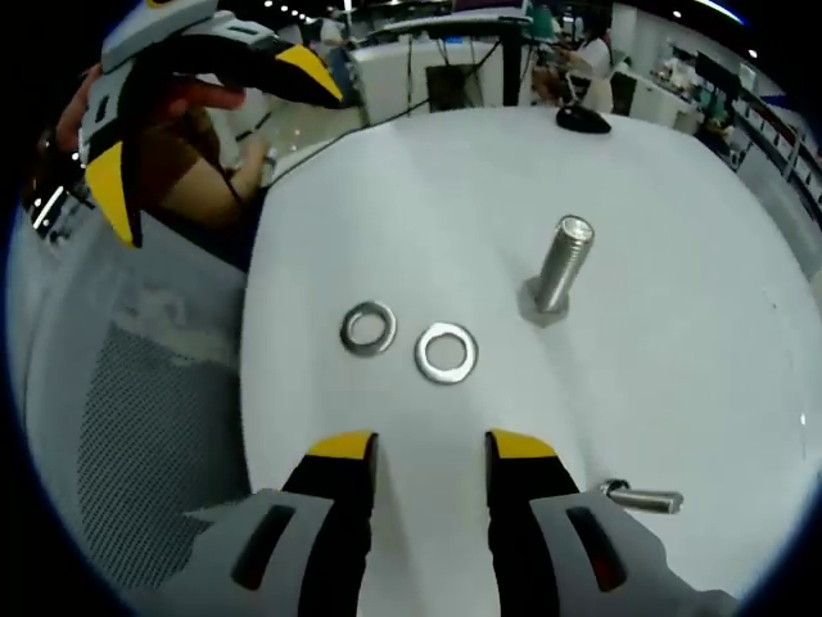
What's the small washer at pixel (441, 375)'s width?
35 mm
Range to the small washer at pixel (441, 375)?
145 mm
